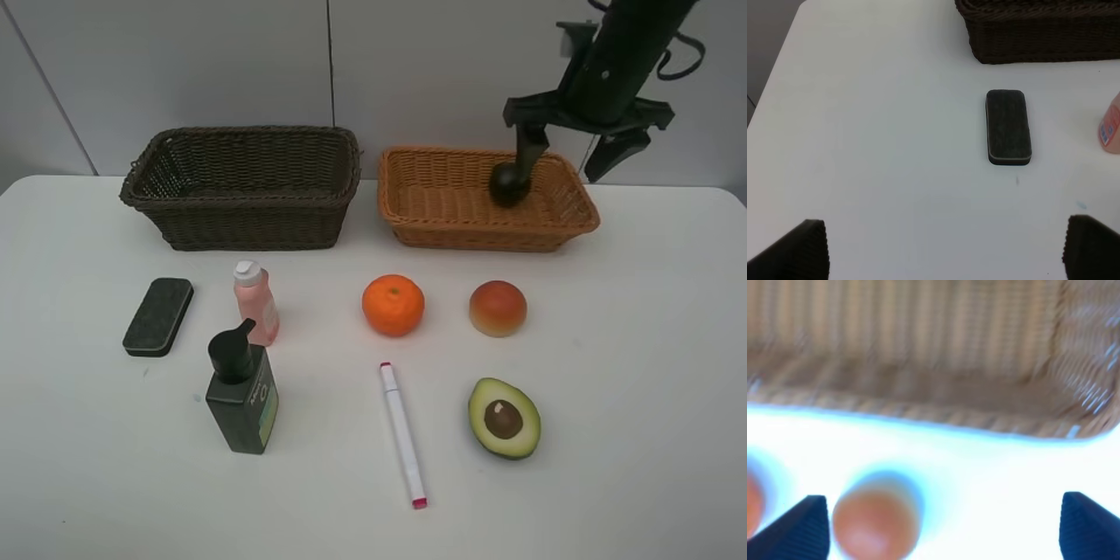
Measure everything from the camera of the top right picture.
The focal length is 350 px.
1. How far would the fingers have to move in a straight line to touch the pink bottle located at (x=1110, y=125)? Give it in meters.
0.350 m.
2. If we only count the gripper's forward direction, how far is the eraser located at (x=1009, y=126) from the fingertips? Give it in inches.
12.1 in.
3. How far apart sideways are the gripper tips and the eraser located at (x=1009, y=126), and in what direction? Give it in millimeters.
Right by 89 mm.
